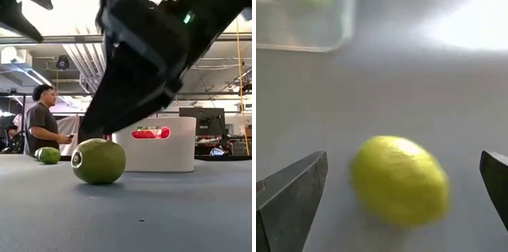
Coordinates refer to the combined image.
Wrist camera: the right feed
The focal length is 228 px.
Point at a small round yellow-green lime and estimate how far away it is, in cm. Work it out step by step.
Position in the image: (399, 180)
Edges: (399, 136), (399, 225)
Size in the image = 225 - 136 = 89 px
True size ≈ 5.0 cm
Distance = focal length × true size / size in the image = 228 × 5.0 / 89 = 12.8 cm
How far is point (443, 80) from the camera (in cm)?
19.9
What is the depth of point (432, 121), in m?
0.183
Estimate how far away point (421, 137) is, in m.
0.177
